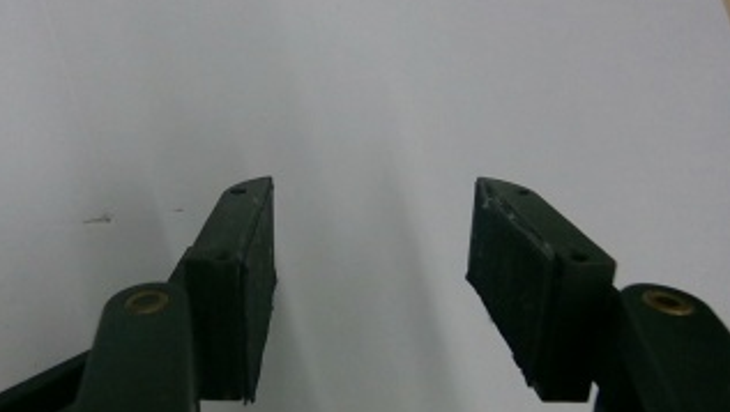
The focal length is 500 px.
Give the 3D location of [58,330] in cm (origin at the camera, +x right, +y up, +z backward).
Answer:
(-6.8, -2.8, -10.7)

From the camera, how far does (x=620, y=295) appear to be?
71 mm

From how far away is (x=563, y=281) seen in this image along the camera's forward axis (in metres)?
0.073

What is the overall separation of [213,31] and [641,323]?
4.87 inches

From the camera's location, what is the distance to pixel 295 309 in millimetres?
139

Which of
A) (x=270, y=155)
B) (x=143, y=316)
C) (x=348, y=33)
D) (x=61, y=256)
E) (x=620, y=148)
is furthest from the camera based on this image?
(x=620, y=148)

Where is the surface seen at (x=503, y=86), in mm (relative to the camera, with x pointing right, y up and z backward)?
(54, 47, -200)

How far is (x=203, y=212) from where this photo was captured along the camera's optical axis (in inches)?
5.05

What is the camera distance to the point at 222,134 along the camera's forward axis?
0.134 metres

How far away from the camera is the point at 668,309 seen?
69 mm

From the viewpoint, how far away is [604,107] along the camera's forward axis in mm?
235

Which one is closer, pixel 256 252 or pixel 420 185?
pixel 256 252

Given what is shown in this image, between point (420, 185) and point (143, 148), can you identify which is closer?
point (143, 148)

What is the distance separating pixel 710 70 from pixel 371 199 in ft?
0.840

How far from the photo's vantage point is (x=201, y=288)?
0.071 metres

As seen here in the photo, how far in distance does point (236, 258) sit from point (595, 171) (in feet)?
0.634

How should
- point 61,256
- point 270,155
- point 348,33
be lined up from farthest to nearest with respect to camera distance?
point 348,33 → point 270,155 → point 61,256

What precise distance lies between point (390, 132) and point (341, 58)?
29mm

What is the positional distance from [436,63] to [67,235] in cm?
13.2

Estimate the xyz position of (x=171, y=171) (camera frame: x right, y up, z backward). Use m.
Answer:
(-0.050, 0.009, -0.125)

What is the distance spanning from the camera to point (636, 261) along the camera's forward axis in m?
0.228

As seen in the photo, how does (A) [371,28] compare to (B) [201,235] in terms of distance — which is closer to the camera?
(B) [201,235]

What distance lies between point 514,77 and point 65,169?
0.544ft
